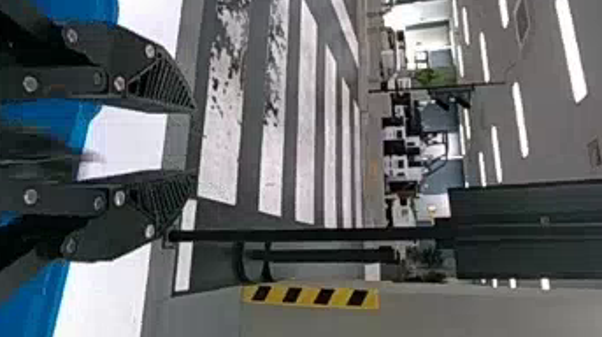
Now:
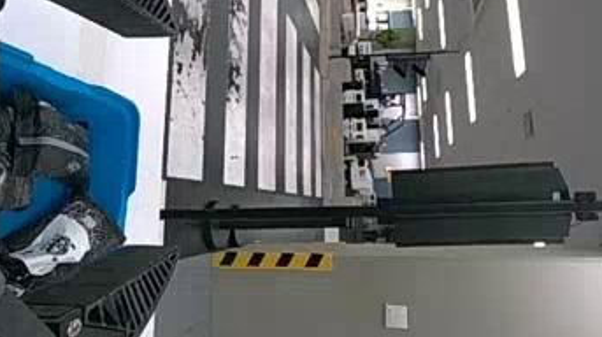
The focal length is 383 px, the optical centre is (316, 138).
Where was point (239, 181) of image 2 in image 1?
[275, 211]
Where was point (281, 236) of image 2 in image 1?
[320, 271]
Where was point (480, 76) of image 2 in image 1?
[531, 106]
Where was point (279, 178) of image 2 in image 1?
[318, 212]
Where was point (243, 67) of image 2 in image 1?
[281, 91]
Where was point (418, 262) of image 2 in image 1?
[482, 303]
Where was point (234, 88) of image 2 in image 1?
[272, 112]
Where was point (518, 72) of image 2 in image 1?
[578, 97]
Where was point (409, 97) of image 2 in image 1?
[452, 136]
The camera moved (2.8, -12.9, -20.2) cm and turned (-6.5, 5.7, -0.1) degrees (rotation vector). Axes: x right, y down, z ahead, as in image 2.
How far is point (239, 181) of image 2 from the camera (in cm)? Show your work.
Same point in image 1: (275, 211)
Lens distortion: small
With the camera's turn undone = (275, 211) rotated by (6.5, -5.7, 0.1) degrees = (237, 167)
Shift in y = 167 - 181 = -14 px
Pixels from centre = 167 - 138 = 29 px
Depth = (focal length * move down - pixels from centre * move ahead) / shift = (383 * (-12.9) - 29 * (-20.2)) / (-14) = (-4940.7 - (-585.8)) / (-14) = -4354.9 / (-14) = 311.1 cm
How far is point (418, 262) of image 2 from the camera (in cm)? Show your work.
Same point in image 1: (482, 303)
Lens distortion: small
With the camera's turn undone = (482, 303) rotated by (6.5, -5.7, 0.1) degrees = (433, 249)
Shift in x = 433 - 418 = 15 px
Pixels from centre = 433 - 316 = 117 px
Depth = (focal length * move right - pixels from centre * move ahead) / shift = (383 * 2.8 - 117 * (-20.2)) / 15 = (1072.4 - (-2363.4)) / 15 = 3435.8 / 15 = 229.1 cm
